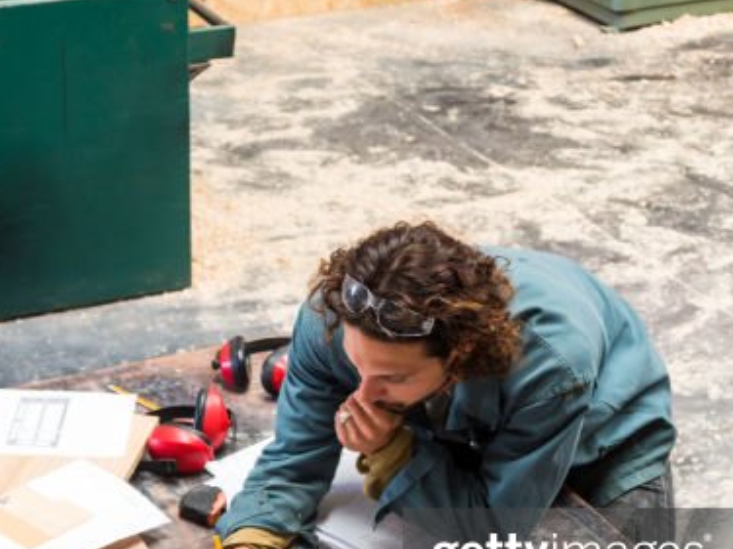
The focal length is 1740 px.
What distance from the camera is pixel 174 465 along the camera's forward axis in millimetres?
2179

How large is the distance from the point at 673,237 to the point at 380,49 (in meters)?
1.74

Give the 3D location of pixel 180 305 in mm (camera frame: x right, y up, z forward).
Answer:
(-436, -73, 4080)

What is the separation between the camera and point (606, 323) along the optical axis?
99.9 inches

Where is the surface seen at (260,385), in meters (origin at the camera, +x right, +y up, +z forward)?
(-0.15, -0.15, 2.42)

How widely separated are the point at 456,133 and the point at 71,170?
1596 millimetres

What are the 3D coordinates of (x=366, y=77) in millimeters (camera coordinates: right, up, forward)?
(-3, 632, 5663)

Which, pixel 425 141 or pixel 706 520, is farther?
pixel 425 141

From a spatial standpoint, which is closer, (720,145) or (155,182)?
(155,182)

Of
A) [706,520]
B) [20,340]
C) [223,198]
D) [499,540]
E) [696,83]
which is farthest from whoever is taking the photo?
[696,83]

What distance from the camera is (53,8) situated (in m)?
3.73

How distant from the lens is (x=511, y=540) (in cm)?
207

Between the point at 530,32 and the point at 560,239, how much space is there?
5.99 ft

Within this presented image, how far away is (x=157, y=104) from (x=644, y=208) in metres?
1.43

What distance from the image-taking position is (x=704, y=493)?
339 centimetres

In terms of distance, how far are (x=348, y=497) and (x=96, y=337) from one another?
1862 millimetres

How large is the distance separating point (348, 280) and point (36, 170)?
6.51 feet

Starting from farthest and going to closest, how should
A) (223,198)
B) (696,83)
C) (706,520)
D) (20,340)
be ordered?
1. (696,83)
2. (223,198)
3. (20,340)
4. (706,520)

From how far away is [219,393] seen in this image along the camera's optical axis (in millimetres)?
2398

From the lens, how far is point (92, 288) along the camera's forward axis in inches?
160

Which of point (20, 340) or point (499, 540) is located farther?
point (20, 340)

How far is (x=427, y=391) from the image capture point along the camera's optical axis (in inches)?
81.2

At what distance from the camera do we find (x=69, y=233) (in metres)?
3.97
